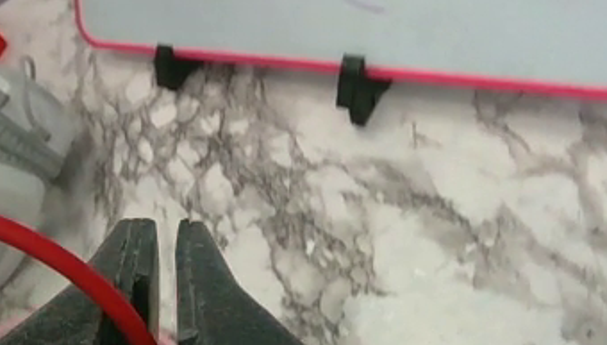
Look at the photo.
the spot at pixel (313, 154) depth (from camera): 47.4 centimeters.
lens-to-spot at pixel (365, 22) distance: 44.8 centimeters.
true distance the spot at pixel (365, 22) to the spot at pixel (136, 263): 35.1 centimeters.
closer one (the spot at pixel (297, 265), the spot at pixel (140, 199)): The spot at pixel (297, 265).
the spot at pixel (174, 58) depth estimate: 53.5 centimeters.
